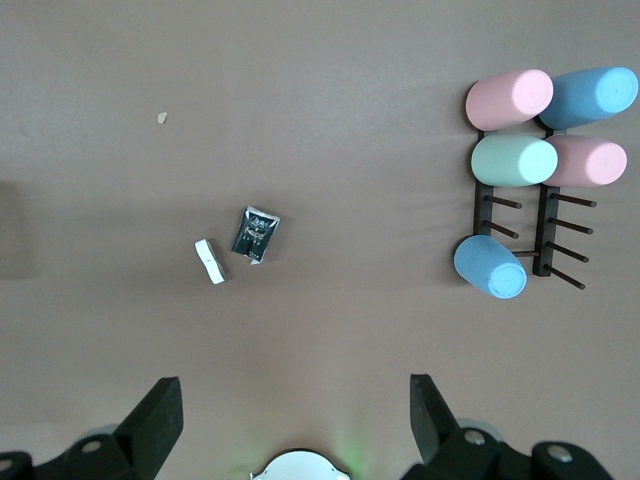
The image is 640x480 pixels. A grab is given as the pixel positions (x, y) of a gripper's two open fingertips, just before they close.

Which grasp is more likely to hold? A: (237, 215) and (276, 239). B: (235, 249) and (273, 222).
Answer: A

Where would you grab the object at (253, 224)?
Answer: [[235, 223], [276, 242]]

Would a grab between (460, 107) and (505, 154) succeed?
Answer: No

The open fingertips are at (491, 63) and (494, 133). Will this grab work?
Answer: No

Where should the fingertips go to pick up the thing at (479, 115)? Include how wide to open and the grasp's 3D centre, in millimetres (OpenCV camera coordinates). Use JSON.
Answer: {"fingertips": [[508, 64], [515, 131]], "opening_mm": 83, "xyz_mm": [242, -183, 491]}

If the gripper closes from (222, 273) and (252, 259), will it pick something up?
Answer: No

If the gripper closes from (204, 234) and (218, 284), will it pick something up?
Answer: Yes

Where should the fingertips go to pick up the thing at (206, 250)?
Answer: [[200, 264], [223, 255]]

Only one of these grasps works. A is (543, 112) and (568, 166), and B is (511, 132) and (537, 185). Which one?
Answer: B

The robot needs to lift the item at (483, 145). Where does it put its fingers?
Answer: [[512, 192], [524, 127]]

